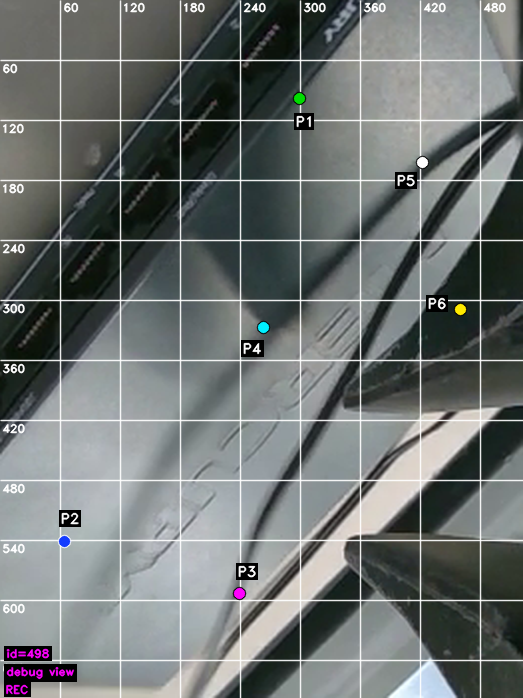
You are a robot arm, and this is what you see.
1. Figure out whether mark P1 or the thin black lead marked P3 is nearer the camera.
Mark P1, I think.
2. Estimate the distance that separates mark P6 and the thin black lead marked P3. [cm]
About 12.9 centimeters apart.
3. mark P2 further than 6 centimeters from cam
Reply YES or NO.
YES
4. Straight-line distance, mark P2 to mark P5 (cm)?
Estimated: 9.5 centimeters.
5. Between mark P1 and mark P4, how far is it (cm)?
Close to 4.1 centimeters.
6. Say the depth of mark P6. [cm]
I'd say 9.2 centimeters.
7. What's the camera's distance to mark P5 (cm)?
It's about 14.0 centimeters away.
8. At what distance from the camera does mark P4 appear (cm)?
Maybe 14.2 centimeters.
